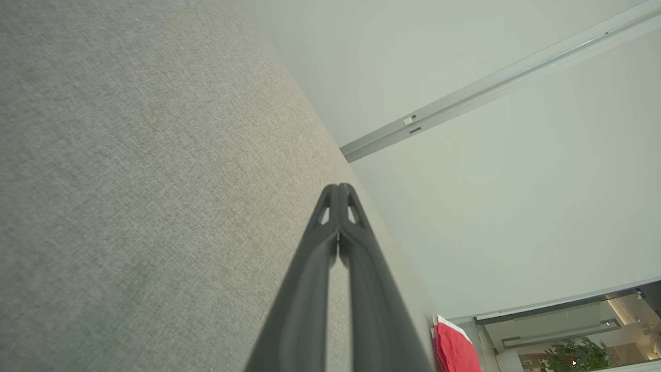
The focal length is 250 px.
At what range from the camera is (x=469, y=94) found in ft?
2.079

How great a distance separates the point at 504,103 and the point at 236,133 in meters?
0.686

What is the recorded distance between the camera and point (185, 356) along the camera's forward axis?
0.132m

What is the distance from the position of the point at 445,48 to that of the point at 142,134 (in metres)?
0.640

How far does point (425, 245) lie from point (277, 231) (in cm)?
85.9

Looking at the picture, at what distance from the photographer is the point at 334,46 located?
619mm

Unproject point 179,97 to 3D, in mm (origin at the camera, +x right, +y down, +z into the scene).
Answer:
(-111, -59, 183)

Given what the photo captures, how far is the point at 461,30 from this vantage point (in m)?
0.557

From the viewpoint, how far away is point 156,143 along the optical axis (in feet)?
0.512

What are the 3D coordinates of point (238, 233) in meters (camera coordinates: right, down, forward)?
(-0.067, 0.041, 0.185)

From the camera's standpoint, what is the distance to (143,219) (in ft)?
0.448

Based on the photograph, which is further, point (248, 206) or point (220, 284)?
point (248, 206)

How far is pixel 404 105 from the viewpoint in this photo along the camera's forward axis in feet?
2.197

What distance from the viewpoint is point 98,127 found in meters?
0.132

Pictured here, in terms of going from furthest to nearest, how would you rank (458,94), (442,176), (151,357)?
(442,176) → (458,94) → (151,357)

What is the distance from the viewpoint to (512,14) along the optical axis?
20.53 inches

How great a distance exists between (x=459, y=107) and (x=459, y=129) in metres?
0.064

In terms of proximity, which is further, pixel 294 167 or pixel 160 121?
pixel 294 167

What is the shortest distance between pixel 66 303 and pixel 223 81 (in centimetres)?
19.5

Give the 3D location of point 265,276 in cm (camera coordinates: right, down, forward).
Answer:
(-4.9, 7.5, 19.3)

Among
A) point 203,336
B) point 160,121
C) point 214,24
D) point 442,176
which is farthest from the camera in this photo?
point 442,176

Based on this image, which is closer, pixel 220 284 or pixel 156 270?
pixel 156 270
